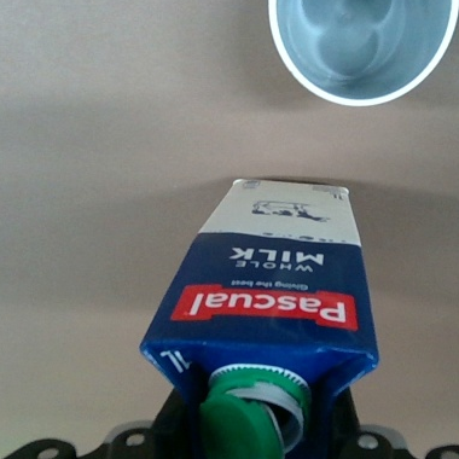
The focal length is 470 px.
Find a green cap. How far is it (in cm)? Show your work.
Position in the image: (243, 440)
Endpoints: (200, 423), (286, 453)
Span in pixels = √((286 - 200)² + (453 - 423)²) = 91 px
Real span ≈ 2.5 cm
Distance from the camera = focal length · real span / span in pixels = 470 · 2.5 / 91 = 12.9 cm
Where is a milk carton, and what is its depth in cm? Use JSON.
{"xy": [265, 308], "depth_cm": 14.0}
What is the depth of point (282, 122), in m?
0.31
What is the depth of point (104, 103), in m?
0.31
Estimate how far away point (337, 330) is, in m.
0.13
